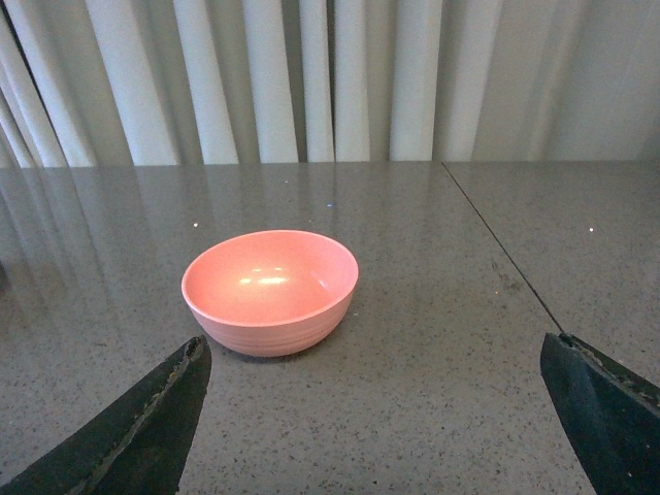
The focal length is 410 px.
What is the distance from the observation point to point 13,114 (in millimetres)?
699

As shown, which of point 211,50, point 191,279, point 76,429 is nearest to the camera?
point 76,429

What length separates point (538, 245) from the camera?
0.46m

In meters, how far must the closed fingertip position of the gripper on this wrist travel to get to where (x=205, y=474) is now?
0.19

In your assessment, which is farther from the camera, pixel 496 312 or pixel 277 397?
pixel 496 312

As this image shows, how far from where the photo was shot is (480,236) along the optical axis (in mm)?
484

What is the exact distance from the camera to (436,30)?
2.076ft

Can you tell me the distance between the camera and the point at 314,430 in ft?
0.86

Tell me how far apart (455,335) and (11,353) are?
0.36 meters

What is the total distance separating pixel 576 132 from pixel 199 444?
0.78 meters

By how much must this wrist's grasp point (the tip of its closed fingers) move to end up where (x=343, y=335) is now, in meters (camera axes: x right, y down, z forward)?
(0.003, 0.047, 0.240)

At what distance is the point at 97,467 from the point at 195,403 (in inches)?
1.20

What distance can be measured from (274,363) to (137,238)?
0.28 metres

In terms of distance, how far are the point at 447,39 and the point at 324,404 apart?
625 millimetres

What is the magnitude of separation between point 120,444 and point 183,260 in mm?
406

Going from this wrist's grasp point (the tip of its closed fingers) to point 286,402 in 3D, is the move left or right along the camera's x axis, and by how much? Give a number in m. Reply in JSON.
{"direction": "left", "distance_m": 0.038}

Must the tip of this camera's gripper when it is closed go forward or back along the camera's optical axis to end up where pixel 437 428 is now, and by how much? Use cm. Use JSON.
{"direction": "forward", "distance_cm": 16.1}

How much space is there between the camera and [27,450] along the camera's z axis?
25.3cm

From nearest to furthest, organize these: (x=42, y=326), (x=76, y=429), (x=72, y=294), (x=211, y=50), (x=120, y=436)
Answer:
(x=120, y=436) < (x=76, y=429) < (x=42, y=326) < (x=72, y=294) < (x=211, y=50)

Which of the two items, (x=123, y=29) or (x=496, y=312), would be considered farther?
(x=123, y=29)

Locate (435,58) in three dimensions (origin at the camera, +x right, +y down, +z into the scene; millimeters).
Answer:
(170, -313, 658)

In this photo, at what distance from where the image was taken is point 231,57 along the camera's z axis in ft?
2.20

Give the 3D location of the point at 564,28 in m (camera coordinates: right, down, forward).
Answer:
(0.372, -0.356, 0.646)

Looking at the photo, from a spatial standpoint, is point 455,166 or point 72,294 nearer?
point 72,294

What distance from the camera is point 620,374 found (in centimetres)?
8.0

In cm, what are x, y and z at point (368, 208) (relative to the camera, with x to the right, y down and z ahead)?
(5.2, -5.9, 55.6)

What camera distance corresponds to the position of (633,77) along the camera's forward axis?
67.5cm
